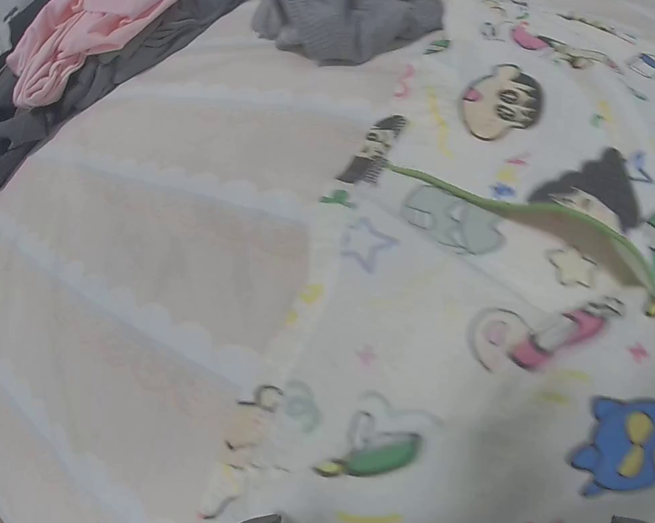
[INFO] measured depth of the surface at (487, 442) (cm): 9
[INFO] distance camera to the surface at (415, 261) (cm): 14
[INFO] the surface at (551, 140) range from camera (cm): 14
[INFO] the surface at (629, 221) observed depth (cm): 10
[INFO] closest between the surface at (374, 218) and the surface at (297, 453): surface at (297, 453)
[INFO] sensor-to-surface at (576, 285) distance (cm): 12
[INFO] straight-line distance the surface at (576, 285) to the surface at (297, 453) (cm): 13
